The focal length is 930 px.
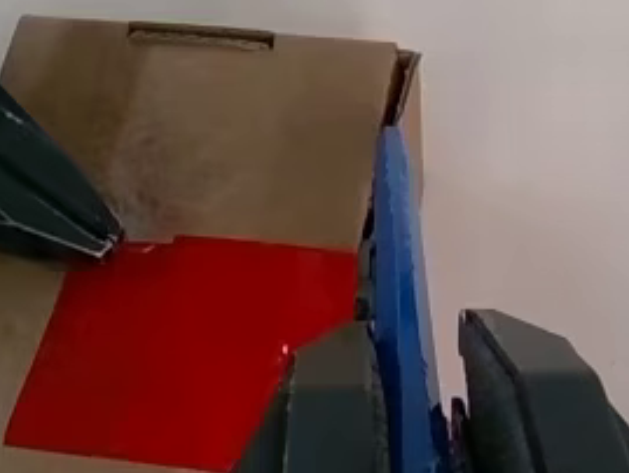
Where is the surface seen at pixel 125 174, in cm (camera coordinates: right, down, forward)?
(-3.9, -1.3, 19.4)

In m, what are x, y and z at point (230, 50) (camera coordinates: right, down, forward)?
(-0.018, -0.041, 0.204)

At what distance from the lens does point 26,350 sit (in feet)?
0.578

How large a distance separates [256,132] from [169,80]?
0.025m

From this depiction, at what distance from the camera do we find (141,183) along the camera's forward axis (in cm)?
19.2

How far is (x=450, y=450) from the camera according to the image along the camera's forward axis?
7.9cm

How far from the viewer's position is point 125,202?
191 millimetres

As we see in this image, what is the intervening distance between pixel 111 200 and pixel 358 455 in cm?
13.5

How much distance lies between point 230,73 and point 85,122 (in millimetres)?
33

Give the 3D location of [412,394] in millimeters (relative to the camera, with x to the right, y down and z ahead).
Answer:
(9, 14, 82)

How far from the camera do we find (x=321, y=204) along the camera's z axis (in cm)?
18.2

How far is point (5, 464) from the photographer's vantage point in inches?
6.47

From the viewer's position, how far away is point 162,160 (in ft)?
0.637

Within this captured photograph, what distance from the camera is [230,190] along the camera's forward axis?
18.7 centimetres

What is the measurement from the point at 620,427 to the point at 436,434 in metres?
0.017

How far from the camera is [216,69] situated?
0.203 metres

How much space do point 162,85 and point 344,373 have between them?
139mm
